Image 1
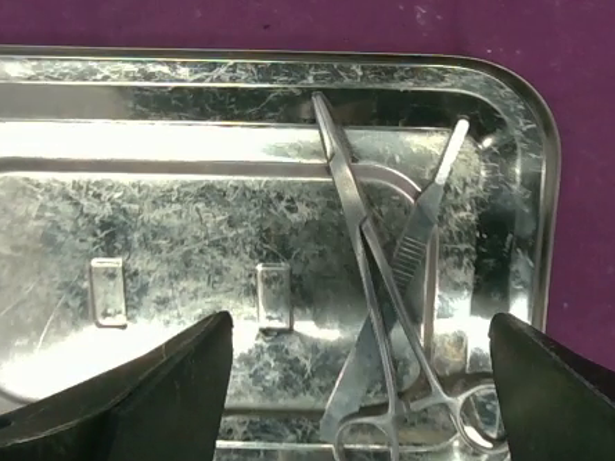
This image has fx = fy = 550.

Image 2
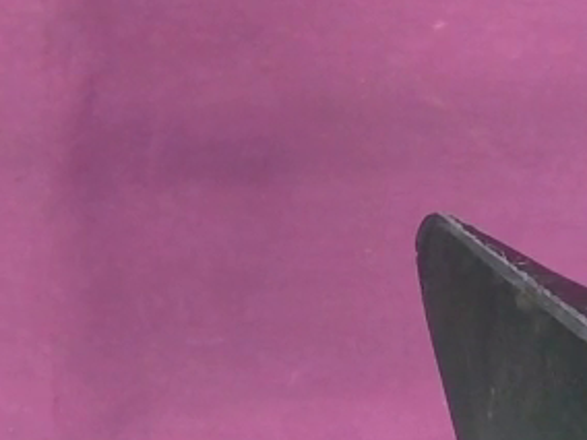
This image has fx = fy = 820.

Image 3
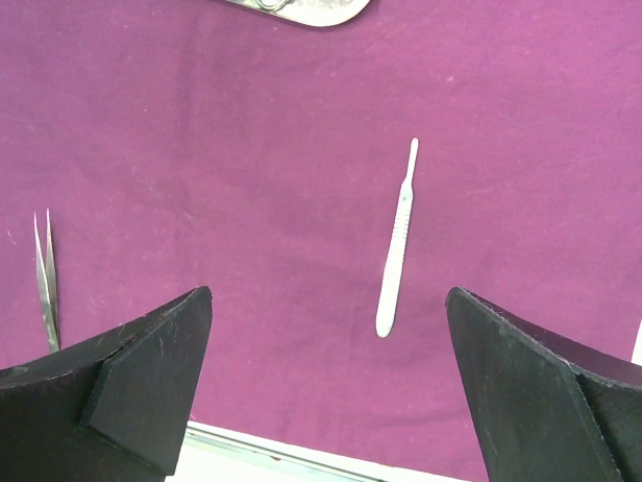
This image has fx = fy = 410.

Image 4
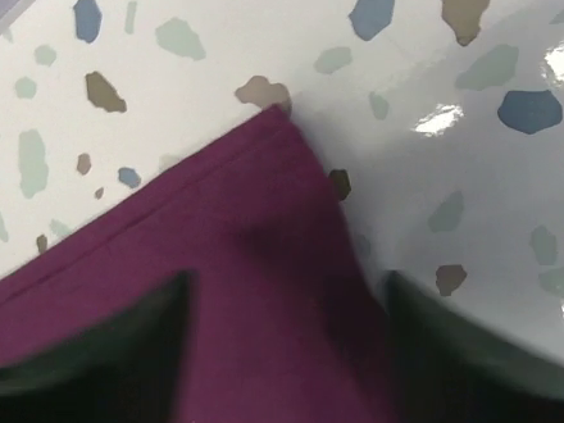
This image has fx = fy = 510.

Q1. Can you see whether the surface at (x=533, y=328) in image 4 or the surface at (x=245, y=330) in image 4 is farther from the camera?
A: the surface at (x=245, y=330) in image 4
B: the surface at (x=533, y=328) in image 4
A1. A

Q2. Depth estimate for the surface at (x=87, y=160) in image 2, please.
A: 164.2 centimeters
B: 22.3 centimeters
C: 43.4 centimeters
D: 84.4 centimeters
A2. B

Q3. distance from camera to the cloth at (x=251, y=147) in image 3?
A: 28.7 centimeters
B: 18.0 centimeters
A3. A

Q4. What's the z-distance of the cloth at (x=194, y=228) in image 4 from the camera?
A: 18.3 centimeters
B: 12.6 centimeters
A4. A

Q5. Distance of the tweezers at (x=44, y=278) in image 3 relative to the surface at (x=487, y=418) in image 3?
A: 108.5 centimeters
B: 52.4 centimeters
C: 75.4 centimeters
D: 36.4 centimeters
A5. D

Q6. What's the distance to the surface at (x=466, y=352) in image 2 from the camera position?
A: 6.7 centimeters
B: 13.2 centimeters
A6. B

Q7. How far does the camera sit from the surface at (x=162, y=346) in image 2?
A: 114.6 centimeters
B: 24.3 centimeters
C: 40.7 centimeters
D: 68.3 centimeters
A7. B

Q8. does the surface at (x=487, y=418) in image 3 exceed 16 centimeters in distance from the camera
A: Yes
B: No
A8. B

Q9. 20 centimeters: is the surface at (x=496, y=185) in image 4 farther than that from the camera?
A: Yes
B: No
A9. B

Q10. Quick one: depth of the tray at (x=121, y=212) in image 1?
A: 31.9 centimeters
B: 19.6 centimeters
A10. B

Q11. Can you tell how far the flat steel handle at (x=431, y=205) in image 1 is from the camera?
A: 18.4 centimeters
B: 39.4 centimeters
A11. A

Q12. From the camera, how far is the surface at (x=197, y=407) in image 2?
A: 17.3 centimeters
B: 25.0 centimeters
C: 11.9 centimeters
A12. B

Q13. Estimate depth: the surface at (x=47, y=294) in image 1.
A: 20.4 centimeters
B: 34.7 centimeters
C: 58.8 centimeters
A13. A

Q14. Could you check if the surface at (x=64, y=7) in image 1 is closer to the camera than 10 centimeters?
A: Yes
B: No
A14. B

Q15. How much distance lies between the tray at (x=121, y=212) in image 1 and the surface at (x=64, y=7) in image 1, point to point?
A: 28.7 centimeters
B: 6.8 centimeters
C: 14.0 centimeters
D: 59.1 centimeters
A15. B

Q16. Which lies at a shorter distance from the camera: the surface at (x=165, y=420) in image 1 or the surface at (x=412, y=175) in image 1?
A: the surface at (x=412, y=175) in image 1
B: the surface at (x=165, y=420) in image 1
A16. B

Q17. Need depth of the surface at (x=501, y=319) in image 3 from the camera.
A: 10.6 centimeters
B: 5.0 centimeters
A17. A

